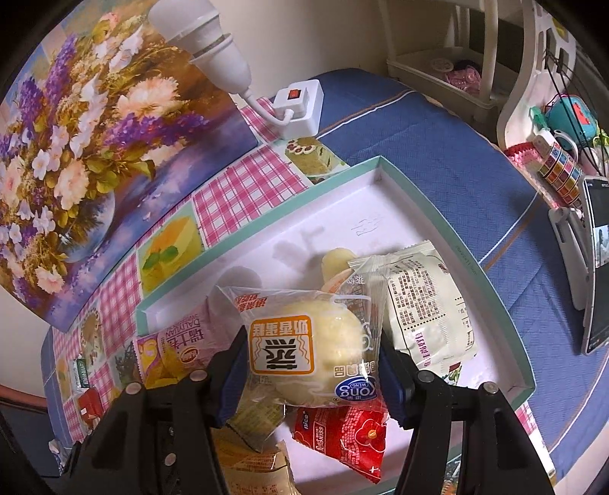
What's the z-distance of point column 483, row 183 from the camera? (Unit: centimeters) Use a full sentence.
Point column 483, row 183 lies at roughly 17.6 cm from the camera.
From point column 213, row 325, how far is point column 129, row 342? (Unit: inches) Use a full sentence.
The estimated distance from point column 129, row 342 to point column 213, row 325 is 6.7 in.
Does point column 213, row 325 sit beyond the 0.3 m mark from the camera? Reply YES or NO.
NO
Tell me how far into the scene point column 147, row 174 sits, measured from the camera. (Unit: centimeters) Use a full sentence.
Relative to the camera, point column 147, row 174 sits at a depth of 22.9 cm.
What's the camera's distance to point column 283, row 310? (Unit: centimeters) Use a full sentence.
Point column 283, row 310 lies at roughly 10.2 cm from the camera.
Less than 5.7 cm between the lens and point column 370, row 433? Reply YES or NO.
NO
